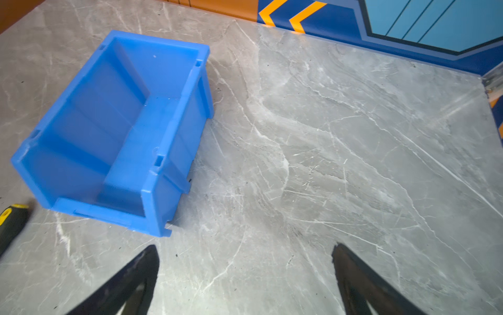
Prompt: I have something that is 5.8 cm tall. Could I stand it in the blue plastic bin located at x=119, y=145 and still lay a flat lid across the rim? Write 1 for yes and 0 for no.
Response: 1

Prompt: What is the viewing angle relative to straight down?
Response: 24°

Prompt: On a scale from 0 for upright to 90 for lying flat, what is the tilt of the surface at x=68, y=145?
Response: 2°

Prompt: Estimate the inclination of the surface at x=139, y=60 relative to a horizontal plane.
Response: 88°

